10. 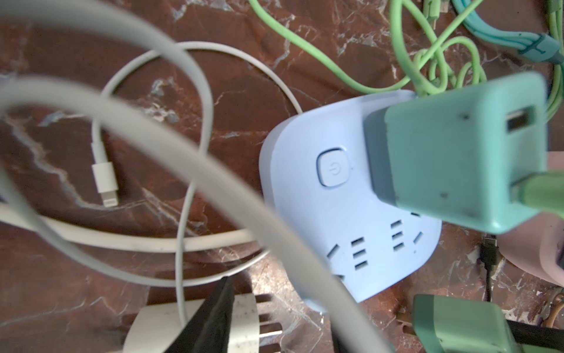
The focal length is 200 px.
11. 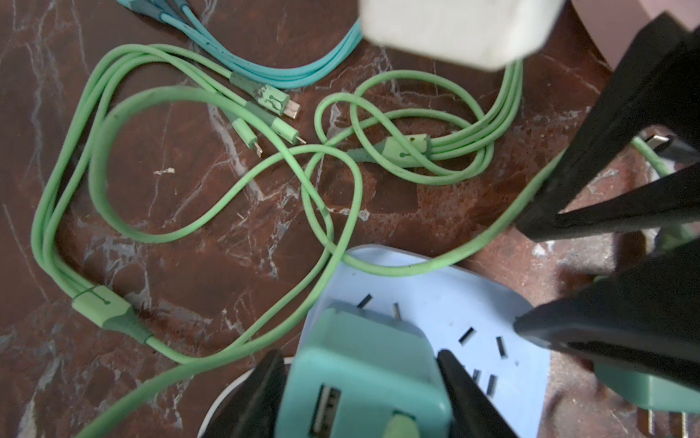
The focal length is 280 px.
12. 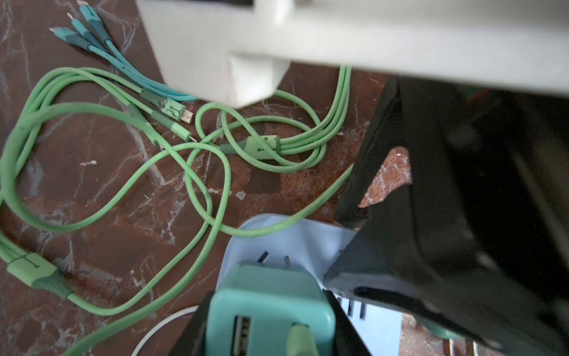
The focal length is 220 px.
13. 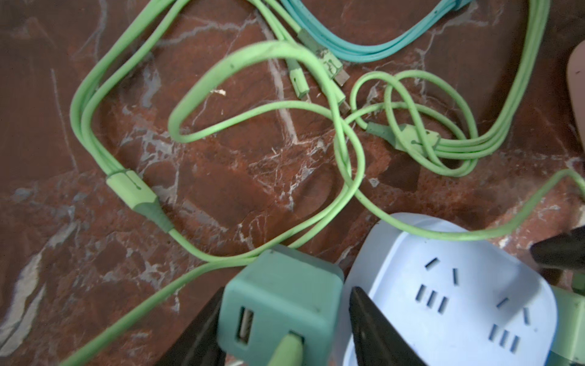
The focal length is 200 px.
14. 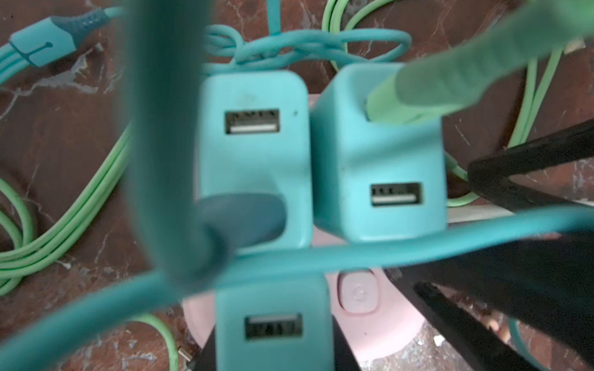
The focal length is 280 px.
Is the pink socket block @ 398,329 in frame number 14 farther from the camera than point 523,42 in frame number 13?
no

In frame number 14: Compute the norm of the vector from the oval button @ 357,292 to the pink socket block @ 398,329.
2.1 cm

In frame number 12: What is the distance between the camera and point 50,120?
15.1 cm

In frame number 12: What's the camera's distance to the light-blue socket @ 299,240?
11.6 cm

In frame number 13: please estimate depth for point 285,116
12.9 cm

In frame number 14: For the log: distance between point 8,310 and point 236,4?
17.7 cm

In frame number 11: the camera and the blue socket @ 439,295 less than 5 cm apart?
no

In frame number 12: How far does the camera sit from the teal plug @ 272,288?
7.5 cm

